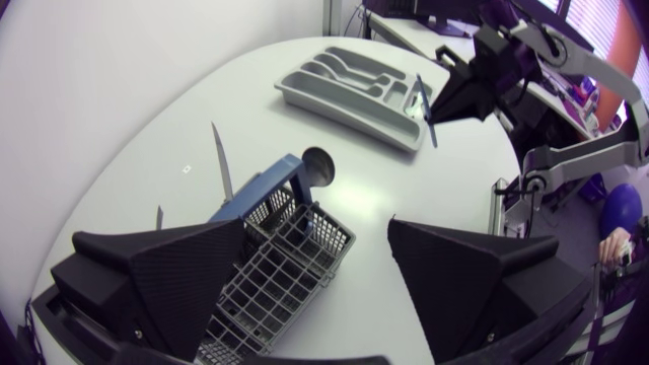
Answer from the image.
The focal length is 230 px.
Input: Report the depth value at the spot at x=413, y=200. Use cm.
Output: 40.0 centimeters
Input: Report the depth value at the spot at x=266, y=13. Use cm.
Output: 77.4 centimeters
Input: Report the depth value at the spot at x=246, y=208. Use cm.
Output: 15.6 centimeters
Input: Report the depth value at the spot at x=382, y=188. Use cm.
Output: 41.7 centimeters
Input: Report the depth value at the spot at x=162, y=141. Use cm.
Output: 49.2 centimeters
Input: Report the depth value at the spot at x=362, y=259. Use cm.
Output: 33.8 centimeters
